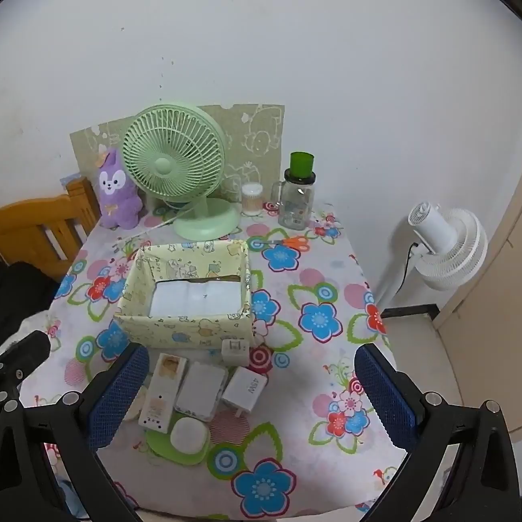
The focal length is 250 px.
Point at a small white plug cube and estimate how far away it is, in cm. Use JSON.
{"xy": [234, 348], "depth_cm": 35.2}
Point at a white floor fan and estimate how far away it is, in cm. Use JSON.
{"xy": [450, 252], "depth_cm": 57.2}
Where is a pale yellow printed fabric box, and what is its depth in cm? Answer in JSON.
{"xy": [200, 259], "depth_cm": 44.3}
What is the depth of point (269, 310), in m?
0.450
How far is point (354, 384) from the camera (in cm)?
34.8
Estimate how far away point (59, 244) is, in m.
0.728
